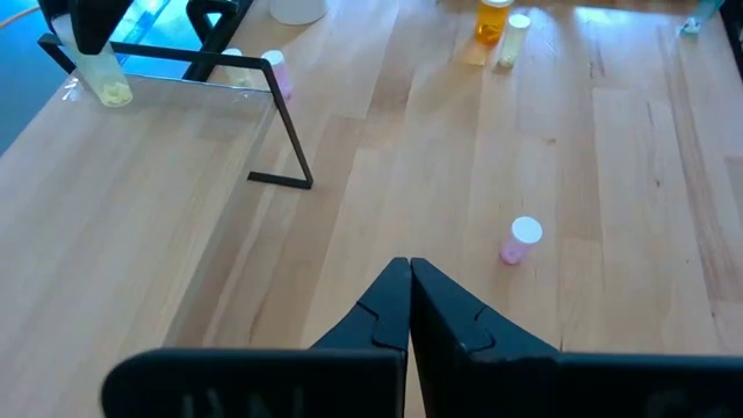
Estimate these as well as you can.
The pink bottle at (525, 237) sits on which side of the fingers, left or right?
right

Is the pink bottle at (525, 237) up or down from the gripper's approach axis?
down

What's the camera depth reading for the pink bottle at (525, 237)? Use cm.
33.0 cm

